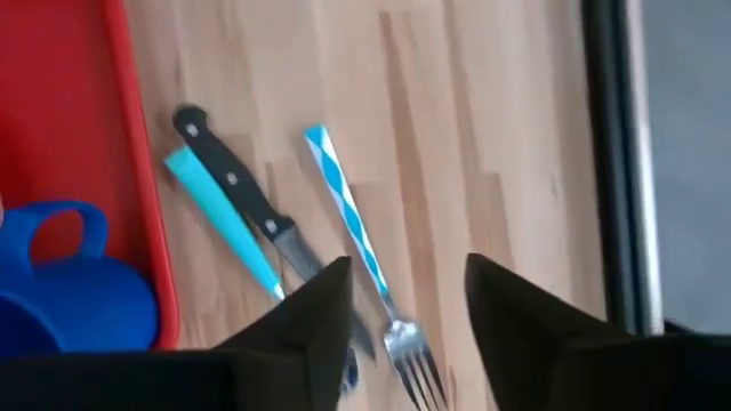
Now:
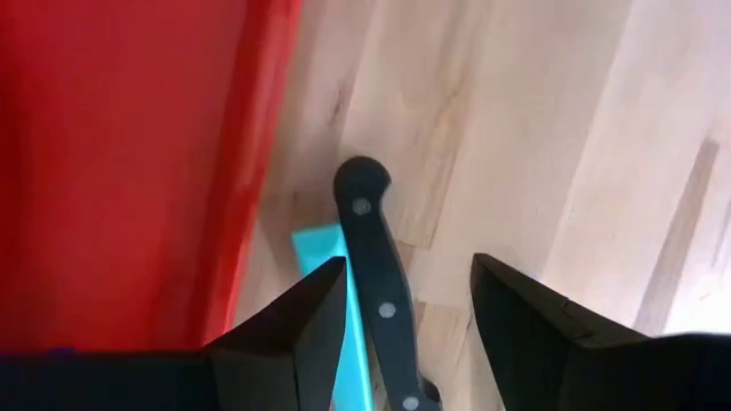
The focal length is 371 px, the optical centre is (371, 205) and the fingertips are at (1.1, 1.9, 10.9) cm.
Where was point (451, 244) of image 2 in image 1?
[269, 119]
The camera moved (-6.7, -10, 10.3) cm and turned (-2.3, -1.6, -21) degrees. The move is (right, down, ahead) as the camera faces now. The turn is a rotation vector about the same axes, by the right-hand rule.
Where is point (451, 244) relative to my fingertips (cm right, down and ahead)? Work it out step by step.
Same point in image 1: (269, 119)
Lens distortion: small
Corrected for the turn = (269, 119) rotated by (2.3, 1.6, 21) degrees = (319, 75)
Disparity in y = 75 - 244 = -169 px
Pixels from centre = 75 - 205 = -130 px
Depth = (focal length * move down - pixels from centre * move ahead) / disparity = (371 * (-10) - (-130) * 10.3) / (-169) = (-3710 - (-1339)) / (-169) = -2371 / (-169) = 14.0 cm
Right of the camera = (x - centre x) * depth / focal length = (451 - 371) * 14.0 / 371 = 3.0 cm
Down from the camera = (y - centre y) * depth / focal length = (244 - 205) * 14.0 / 371 = 1.5 cm
Offset = (right, down, depth) - fingertips = (3.0, 1.5, 14.0) - (1.1, 1.9, 10.9) = (1.9, -0.4, 3.1) cm
Between the fingers? no
